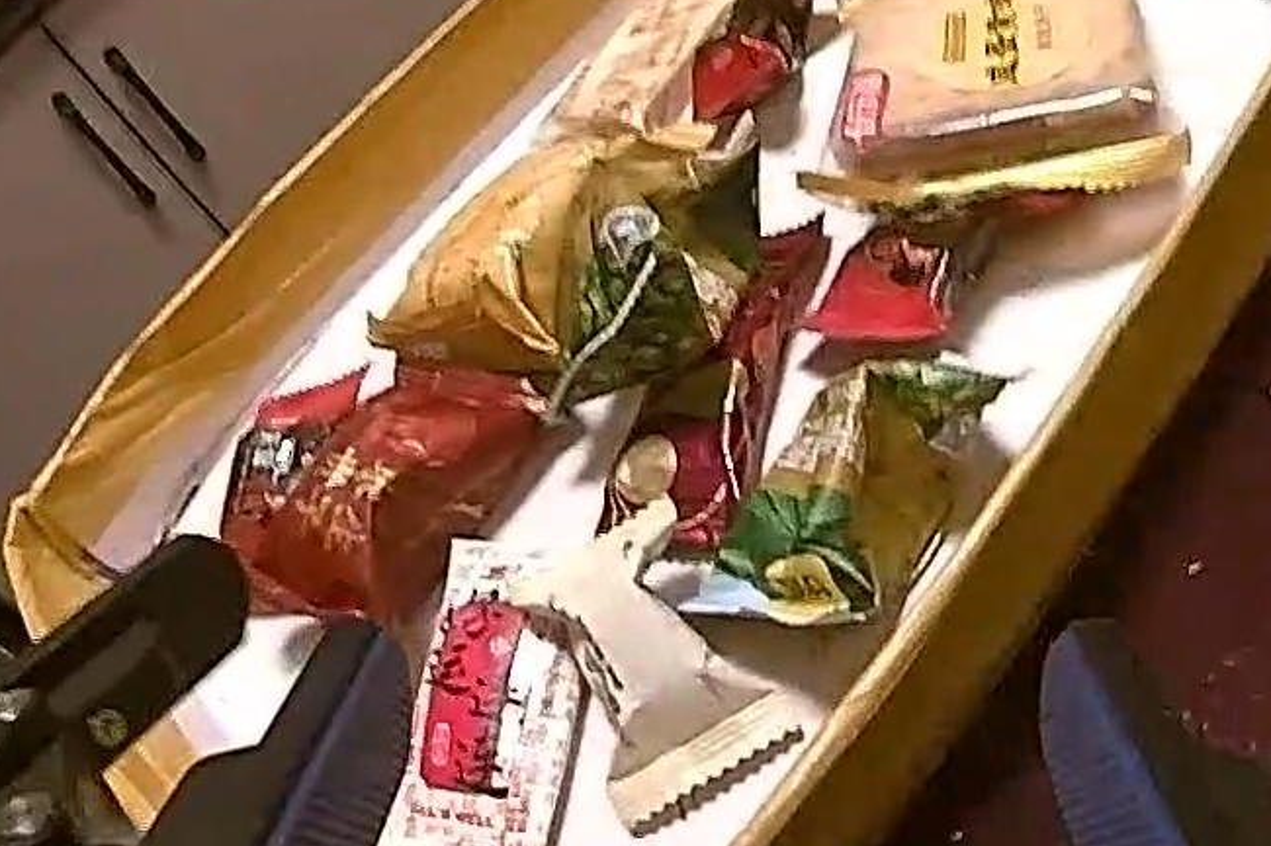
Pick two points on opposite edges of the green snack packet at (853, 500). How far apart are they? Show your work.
True size ~ 5.0 cm
Edge pixels: (775, 620), (945, 360)
Size in pixels = sqrt((945 - 775)**2 + (620 - 360)**2) = 311 px
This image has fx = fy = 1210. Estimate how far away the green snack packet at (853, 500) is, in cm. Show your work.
Depth = focal length * true size / size in pixels = 1210 * 5.0 / 311 = 19.5 cm
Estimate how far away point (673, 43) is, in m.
0.33
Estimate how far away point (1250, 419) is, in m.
0.20
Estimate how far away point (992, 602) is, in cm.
16.6
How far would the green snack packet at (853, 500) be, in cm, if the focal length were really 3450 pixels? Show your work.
Depth = focal length * true size / size in pixels = 3450 * 5.0 / 311 = 55.5 cm
